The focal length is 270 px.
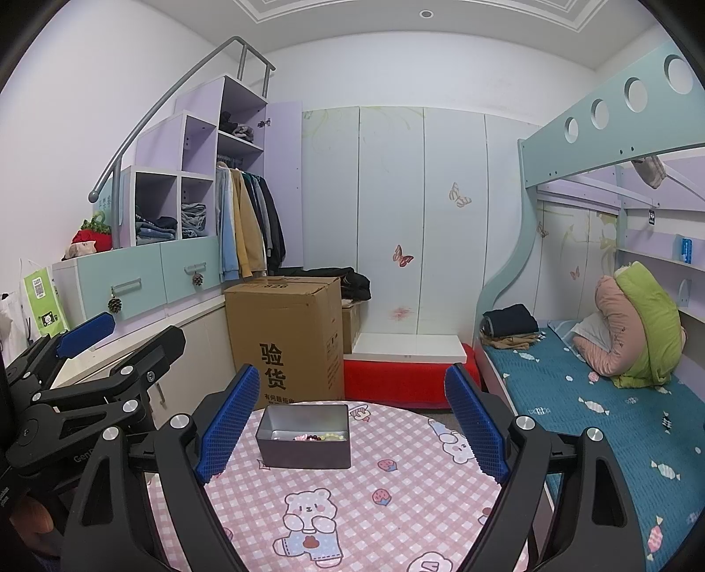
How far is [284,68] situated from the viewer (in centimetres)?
142.1

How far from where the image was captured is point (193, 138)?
1.070m

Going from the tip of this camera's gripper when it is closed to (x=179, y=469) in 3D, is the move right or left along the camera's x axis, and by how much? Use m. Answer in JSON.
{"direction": "left", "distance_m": 0.049}

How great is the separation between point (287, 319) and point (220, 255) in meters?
0.495

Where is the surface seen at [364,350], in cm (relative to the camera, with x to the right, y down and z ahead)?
(5.7, 31.5, 151.1)

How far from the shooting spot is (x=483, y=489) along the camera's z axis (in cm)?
29.7

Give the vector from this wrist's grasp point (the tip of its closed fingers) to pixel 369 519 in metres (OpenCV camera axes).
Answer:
(0.020, 0.265, 0.143)

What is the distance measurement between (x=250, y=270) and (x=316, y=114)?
3.659 feet

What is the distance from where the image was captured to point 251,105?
4.544 ft

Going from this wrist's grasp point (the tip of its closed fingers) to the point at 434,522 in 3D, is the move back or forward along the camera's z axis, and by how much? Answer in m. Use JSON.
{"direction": "forward", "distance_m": 0.128}

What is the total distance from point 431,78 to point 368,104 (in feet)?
1.563

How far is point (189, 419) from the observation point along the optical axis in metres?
0.070

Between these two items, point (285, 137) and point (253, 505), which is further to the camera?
point (285, 137)

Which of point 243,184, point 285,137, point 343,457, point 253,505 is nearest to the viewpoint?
point 253,505

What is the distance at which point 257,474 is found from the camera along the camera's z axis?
34.7 centimetres

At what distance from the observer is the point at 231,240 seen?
117.9cm

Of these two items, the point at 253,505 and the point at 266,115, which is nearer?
the point at 253,505

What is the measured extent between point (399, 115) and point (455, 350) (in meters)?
1.461

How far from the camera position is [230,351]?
115.7 centimetres

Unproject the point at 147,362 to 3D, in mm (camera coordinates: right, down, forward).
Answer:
(-100, 33, 101)

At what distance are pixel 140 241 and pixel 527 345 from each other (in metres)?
1.892

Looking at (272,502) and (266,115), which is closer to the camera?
(272,502)

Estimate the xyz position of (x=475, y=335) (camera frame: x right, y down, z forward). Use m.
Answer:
(0.779, 0.264, 1.619)

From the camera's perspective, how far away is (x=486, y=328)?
1.408 meters

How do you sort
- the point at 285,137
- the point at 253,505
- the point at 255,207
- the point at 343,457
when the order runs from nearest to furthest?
the point at 253,505 → the point at 343,457 → the point at 255,207 → the point at 285,137

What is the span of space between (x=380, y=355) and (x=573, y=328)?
3.839 ft

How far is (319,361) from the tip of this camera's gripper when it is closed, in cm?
98.2
